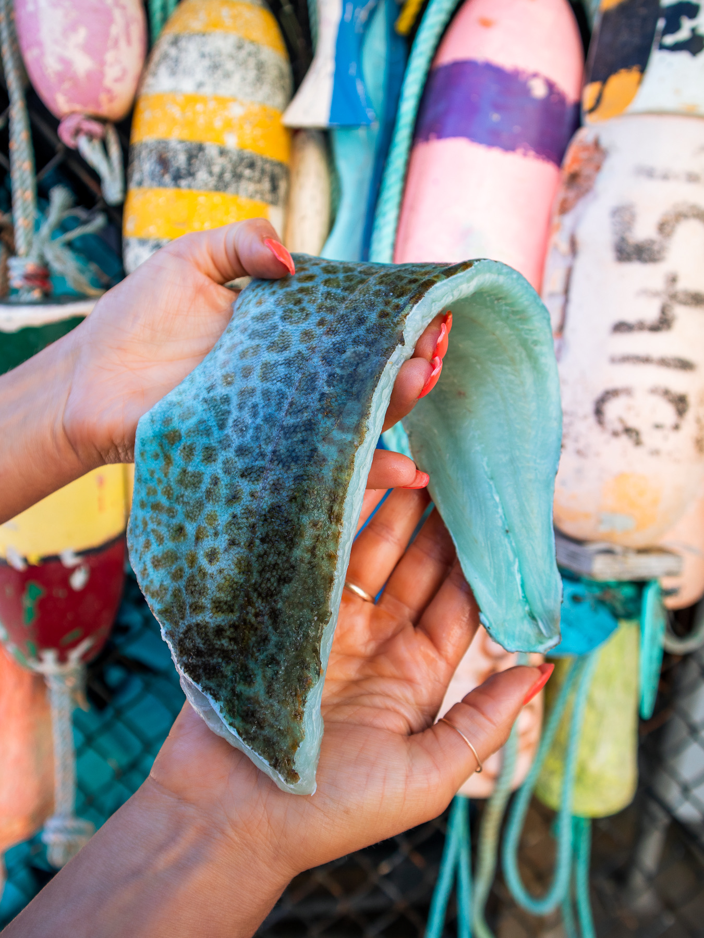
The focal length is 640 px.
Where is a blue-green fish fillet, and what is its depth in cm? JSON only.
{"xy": [309, 473], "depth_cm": 22.6}
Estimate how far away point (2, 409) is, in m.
0.312
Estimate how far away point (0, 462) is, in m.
0.305
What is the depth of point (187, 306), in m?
0.303
